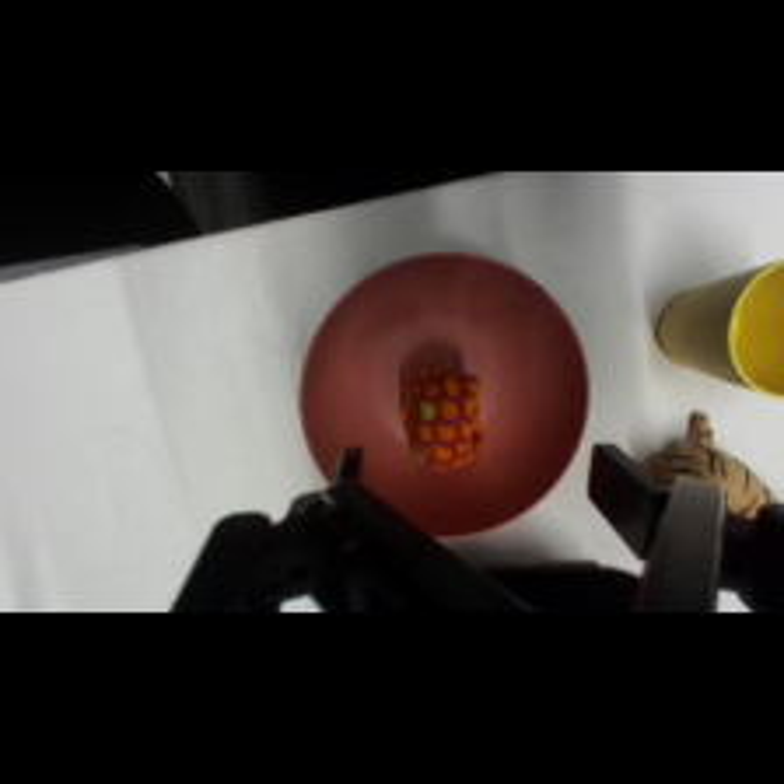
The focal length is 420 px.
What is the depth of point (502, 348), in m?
0.30
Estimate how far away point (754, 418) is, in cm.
31.7
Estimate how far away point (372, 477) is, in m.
0.30
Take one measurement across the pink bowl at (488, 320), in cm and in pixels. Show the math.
True size ~ 17.2 cm
Opposite edges: (324, 322), (571, 454)
Size in the image = sqrt((571 - 324)**2 + (454 - 322)**2) = 280 px
